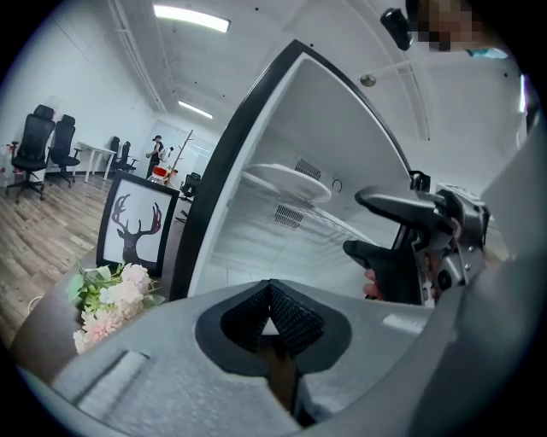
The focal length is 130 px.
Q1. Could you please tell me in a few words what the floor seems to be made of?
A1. Wood or wood-look planks

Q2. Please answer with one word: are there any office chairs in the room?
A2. Yes

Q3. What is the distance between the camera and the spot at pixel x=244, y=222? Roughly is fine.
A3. I'd estimate 0.33 metres.

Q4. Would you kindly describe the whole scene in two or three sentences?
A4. This is a wide, fisheye view of a bright room with white walls, ceiling lights and black office chairs in the background. In the middle is a large dark-edged panel with a pale, shiny face and a white round item in front of it or reflected in it, beside a framed deer picture and pale flowers. Gray gripper parts with dark ridged jaws fill the bottom, and another black and gray gripper-like device is on the right.

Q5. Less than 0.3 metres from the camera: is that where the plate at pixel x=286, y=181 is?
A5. Yes

